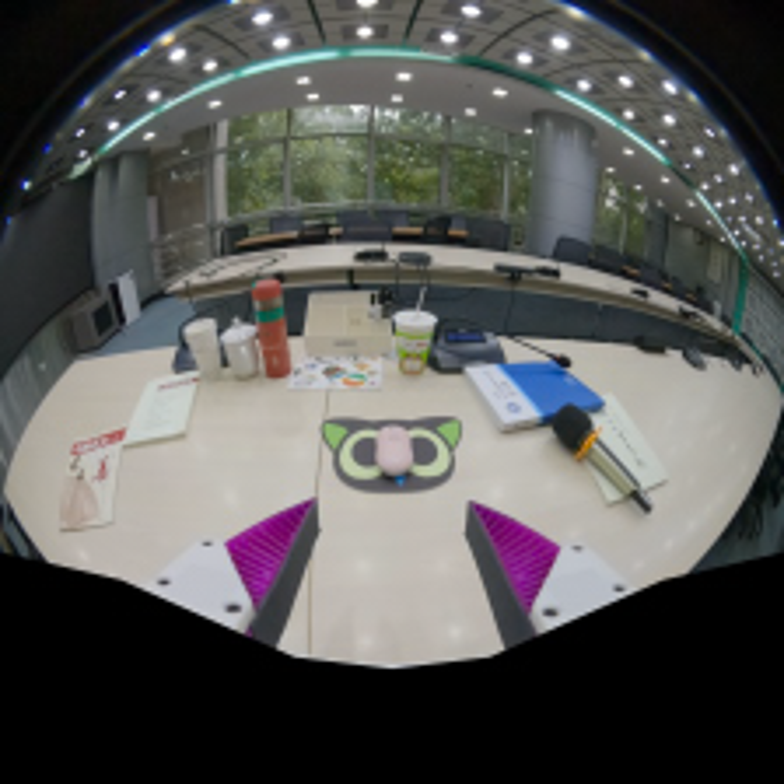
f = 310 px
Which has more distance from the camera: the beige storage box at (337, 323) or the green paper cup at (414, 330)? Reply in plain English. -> The beige storage box is deeper.
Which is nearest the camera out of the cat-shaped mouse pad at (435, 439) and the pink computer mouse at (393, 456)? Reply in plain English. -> That would be the pink computer mouse.
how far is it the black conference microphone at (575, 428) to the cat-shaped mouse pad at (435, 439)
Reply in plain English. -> Approximately 25.6 cm.
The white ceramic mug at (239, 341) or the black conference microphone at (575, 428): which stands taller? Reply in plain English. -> It's the white ceramic mug.
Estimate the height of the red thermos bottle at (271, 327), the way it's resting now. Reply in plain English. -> It's 21.2 cm tall.
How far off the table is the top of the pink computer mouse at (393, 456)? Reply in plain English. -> It reaches 3.5 cm.
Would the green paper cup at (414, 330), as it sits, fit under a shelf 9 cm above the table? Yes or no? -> No
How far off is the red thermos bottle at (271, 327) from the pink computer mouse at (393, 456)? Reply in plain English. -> Approximately 38.2 cm.
